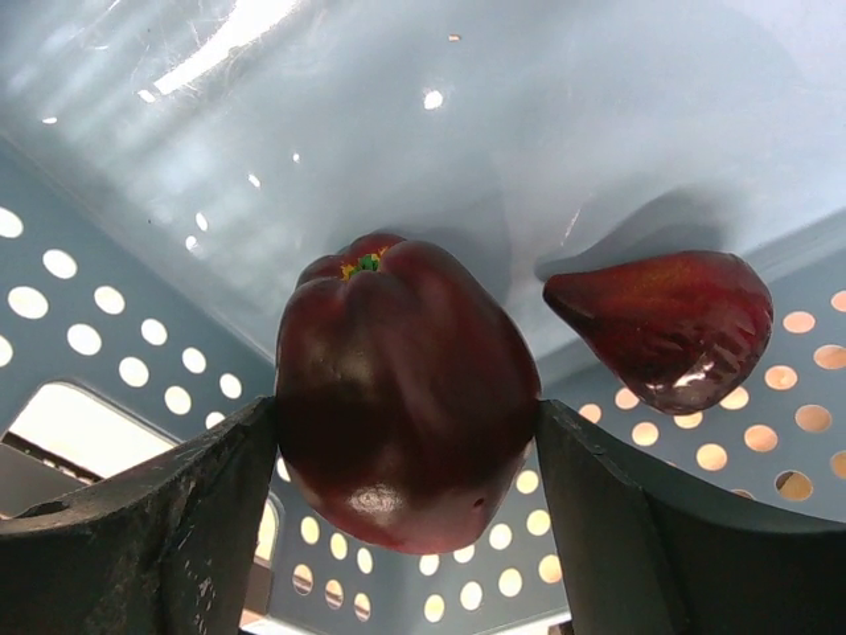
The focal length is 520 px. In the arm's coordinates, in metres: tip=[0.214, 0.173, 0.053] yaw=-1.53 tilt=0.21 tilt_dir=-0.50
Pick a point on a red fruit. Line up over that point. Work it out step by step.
Red fruit: at (680, 323)
Going straight down, the gripper lands at: (409, 392)
Gap right in the picture ≈ 0.075 m
Gap up in the picture ≈ 0.021 m
Picture right, in the arm's axes = (cos(yaw), sin(yaw)) = (cos(-1.53), sin(-1.53)) = (0.041, -0.999)
Picture up, in the arm's axes = (-sin(yaw), cos(yaw)) = (0.999, 0.041)
Move = gap right * picture right + gap up * picture up = 0.075 * (0.041, -0.999) + 0.021 * (0.999, 0.041) = (0.024, -0.074) m
Goal = tip + move = (0.214, 0.173) + (0.024, -0.074) = (0.238, 0.099) m
Length of the move = sqrt(0.024^2 + (-0.074)^2) = 0.078 m
Lined up before the move (within 0.02 m)? 0.078 >= 0.02, so no
